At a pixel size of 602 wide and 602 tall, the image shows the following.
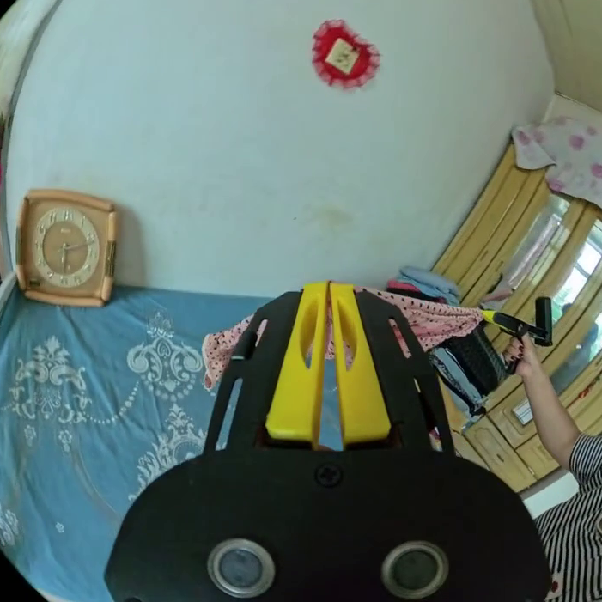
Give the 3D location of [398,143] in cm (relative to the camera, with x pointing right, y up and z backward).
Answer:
(52.7, 88.9, -111.3)

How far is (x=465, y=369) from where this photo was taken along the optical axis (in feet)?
4.088

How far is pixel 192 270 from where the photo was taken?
46.18 inches

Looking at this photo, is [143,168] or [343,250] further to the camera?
[343,250]

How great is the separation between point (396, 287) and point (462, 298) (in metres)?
0.635

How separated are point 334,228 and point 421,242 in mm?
900

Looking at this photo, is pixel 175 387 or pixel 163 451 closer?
pixel 163 451

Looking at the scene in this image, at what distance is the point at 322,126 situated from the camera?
0.935 meters

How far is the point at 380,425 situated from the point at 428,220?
1959 millimetres

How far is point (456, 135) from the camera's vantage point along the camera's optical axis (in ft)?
3.855

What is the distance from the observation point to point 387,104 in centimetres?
93.4

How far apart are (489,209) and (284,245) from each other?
179.0 centimetres

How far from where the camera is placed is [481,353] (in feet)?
3.749

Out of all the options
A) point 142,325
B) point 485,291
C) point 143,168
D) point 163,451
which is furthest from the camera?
point 485,291

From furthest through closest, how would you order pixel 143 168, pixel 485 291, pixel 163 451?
pixel 485 291, pixel 143 168, pixel 163 451

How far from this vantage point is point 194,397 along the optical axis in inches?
32.31

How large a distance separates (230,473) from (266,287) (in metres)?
1.408

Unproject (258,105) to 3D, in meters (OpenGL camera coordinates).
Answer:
(-0.194, 0.787, -0.784)

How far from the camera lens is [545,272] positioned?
47.26 inches

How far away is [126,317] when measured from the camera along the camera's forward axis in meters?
0.934

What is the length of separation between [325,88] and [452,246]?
1776 mm

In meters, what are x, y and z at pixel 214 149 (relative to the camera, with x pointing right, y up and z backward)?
(-0.371, 0.609, -0.847)
